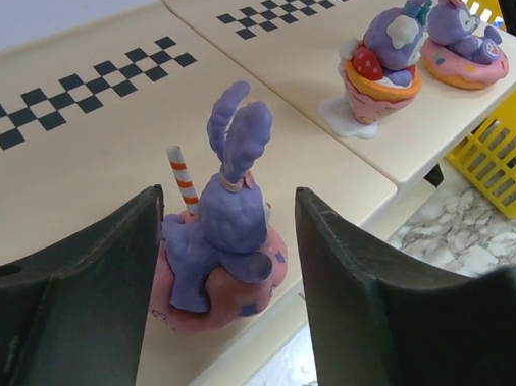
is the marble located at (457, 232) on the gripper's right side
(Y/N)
Y
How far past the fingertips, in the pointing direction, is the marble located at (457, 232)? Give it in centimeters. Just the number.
14.8
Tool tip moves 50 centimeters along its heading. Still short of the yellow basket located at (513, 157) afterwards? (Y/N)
N
